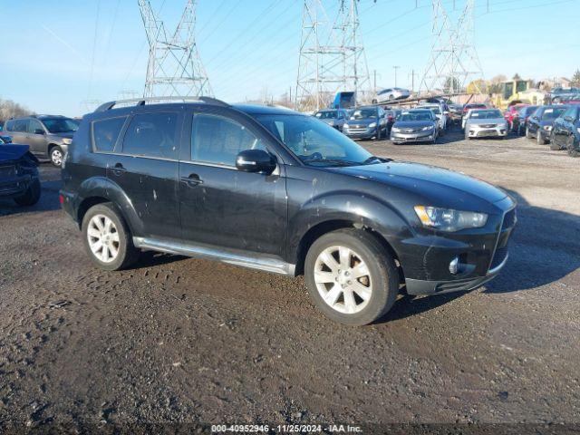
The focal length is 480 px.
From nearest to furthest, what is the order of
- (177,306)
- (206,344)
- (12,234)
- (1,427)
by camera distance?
(1,427)
(206,344)
(177,306)
(12,234)

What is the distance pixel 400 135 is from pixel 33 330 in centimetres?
1946

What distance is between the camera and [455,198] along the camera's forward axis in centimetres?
383

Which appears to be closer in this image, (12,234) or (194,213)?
(194,213)

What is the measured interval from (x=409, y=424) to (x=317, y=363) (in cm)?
83

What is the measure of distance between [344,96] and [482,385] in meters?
45.3

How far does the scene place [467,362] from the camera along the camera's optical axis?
11.2 ft

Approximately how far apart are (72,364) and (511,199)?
387 centimetres

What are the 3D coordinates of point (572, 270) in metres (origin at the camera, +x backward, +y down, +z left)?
(-5.21, 0.57, -3.04)

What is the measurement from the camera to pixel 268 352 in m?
3.56

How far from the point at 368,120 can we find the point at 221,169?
21.6m

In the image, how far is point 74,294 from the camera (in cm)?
475

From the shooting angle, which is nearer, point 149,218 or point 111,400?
point 111,400

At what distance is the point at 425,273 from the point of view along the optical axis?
372cm

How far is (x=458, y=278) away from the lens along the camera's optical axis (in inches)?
148

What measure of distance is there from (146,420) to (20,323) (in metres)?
1.98

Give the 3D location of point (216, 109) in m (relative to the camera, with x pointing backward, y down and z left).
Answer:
(-4.71, -1.06, 0.72)

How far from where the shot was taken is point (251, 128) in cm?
444

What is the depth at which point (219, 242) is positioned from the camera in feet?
15.0

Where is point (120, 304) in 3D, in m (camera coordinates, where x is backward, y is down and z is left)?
(-4.48, 0.81, 1.56)

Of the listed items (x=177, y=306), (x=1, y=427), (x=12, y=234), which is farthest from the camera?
(x=12, y=234)

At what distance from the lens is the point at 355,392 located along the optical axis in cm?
306

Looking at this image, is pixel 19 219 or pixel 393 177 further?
pixel 19 219
